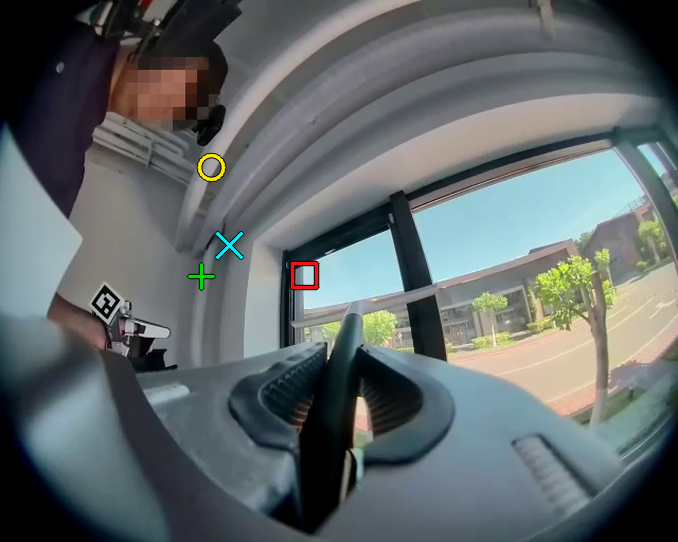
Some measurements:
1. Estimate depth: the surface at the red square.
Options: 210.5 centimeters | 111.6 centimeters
111.6 centimeters
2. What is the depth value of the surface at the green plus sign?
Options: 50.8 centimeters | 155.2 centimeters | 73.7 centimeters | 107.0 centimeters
107.0 centimeters
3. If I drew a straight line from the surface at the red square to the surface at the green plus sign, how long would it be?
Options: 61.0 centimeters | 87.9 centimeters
87.9 centimeters
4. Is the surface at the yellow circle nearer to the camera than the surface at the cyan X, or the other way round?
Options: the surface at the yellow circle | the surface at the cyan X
the surface at the yellow circle
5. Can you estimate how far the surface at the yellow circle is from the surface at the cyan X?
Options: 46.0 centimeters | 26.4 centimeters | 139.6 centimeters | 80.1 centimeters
80.1 centimeters
